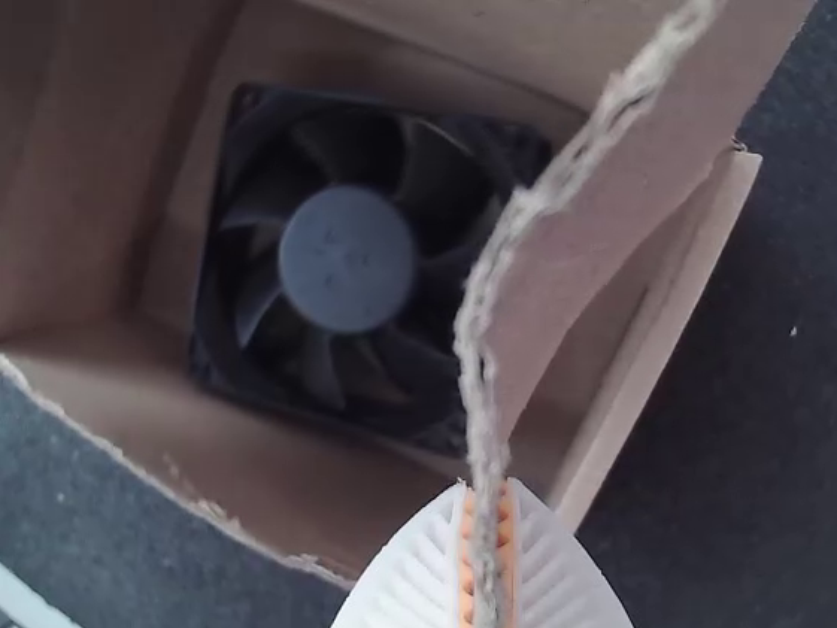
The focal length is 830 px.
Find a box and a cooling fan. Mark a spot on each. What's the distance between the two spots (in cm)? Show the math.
Box: pixel (106, 90), depth ~ 20.8 cm
Cooling fan: pixel (354, 212), depth ~ 22.2 cm
Gap in the image plane ~ 8.6 cm
Depth gap = 22.2 - 20.8 = 1.4 cm
Straight-line distance = sqrt(gap in the image plane**2 + depth gap**2) = sqrt(8.6**2 + 1.4**2) = 8.7 cm
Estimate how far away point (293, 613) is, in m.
0.288
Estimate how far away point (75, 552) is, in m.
0.309
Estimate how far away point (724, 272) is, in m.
0.233
